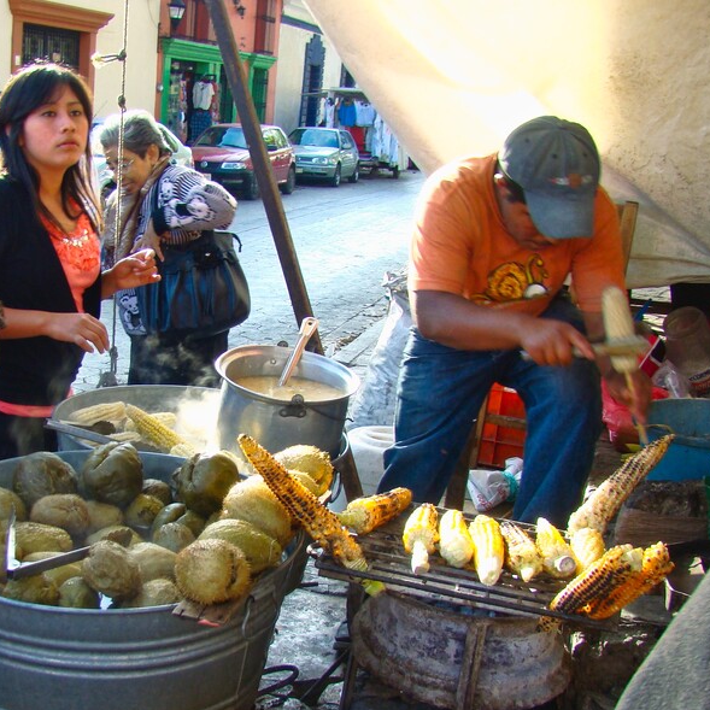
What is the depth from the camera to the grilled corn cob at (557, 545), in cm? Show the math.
Edge pixels: (540, 518), (565, 579)
True size across the view ≈ 18.1 cm
Size in the image = √((565 − 540)² + (579 − 518)²) = 66 px
Focal length ≈ 890 px
Depth = focal length × true size / size in the image = 890 × 18.1 / 66 = 244.1 cm
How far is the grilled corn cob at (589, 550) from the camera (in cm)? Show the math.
Edge pixels: (576, 530), (587, 569)
True size across the view ≈ 11.0 cm
Size in the image = √((587 − 576)² + (569 − 530)²) = 41 px
Depth = focal length × true size / size in the image = 890 × 11.0 / 41 = 238.8 cm
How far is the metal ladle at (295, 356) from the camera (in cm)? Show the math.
Edge pixels: (312, 316), (284, 385)
True size across the view ≈ 29.8 cm
Size in the image = √((312 − 284)² + (385 − 316)²) = 74 px
Depth = focal length × true size / size in the image = 890 × 29.8 / 74 = 358.4 cm
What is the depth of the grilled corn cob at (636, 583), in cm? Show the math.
Edge pixels: (592, 619), (667, 547)
True size across the view ≈ 26.1 cm
Size in the image = √((667 − 592)² + (619 − 547)²) = 104 px
Depth = focal length × true size / size in the image = 890 × 26.1 / 104 = 223.4 cm
